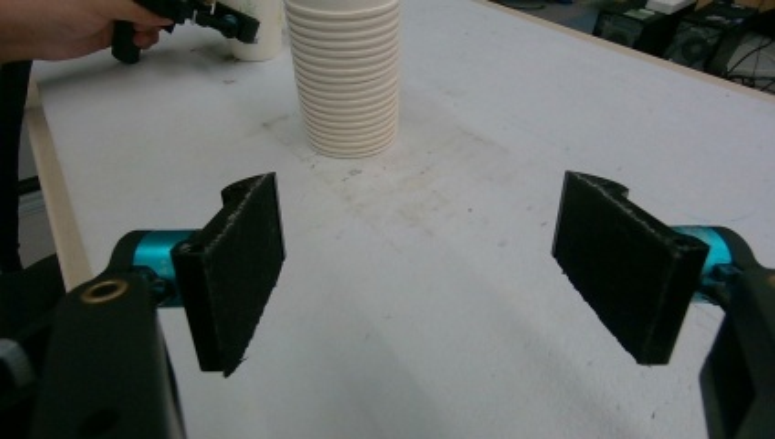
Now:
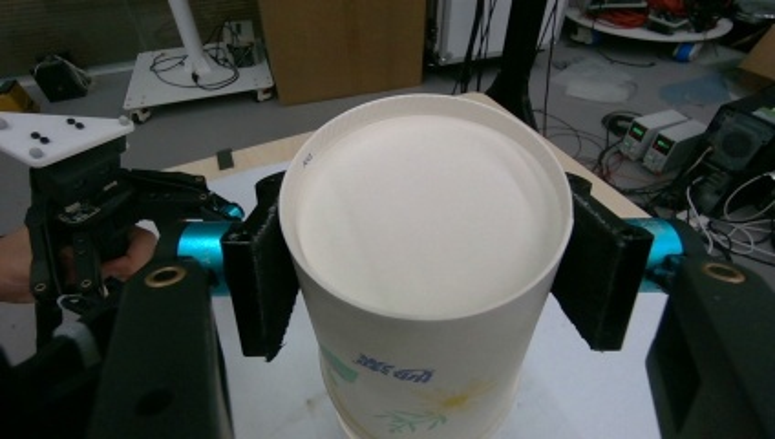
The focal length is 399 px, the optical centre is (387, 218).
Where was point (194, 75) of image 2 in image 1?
hidden
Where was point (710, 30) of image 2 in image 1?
out of view
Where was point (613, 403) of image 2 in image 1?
[532, 94]
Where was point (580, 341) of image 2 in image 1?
[500, 70]
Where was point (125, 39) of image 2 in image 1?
out of view
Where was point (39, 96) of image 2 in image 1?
out of view
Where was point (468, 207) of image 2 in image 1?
out of view
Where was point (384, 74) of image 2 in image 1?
hidden
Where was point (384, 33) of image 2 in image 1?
out of view
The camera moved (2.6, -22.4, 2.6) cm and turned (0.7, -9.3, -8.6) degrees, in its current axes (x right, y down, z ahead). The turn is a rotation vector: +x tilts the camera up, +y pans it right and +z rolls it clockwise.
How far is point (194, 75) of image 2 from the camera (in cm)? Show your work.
In image 1: hidden, so can't triangulate
Estimated depth ≈ 197.8 cm
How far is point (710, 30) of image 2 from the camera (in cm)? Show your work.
In image 1: out of view, so can't triangulate
Estimated depth ≈ 224.3 cm
